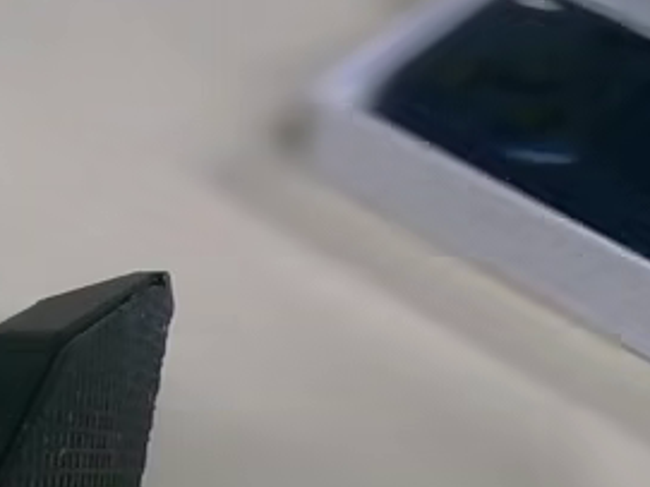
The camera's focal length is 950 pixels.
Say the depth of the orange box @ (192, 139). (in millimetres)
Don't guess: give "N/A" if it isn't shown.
N/A

